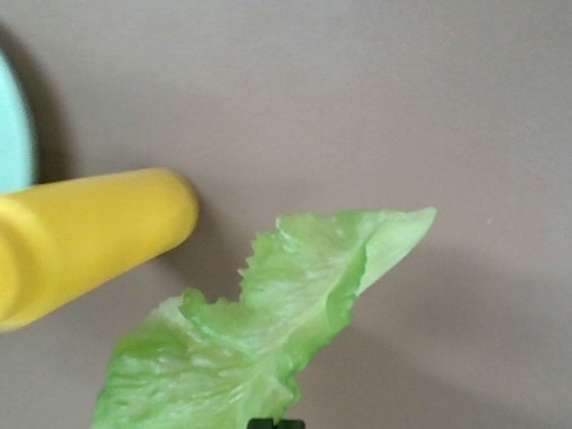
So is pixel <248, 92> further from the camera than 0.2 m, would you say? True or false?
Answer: True.
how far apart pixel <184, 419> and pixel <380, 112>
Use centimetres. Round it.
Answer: 18 cm.
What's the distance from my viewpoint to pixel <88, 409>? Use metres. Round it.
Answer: 0.35 m.
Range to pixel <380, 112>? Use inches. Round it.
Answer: 11 in.
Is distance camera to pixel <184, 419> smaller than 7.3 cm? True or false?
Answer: False.
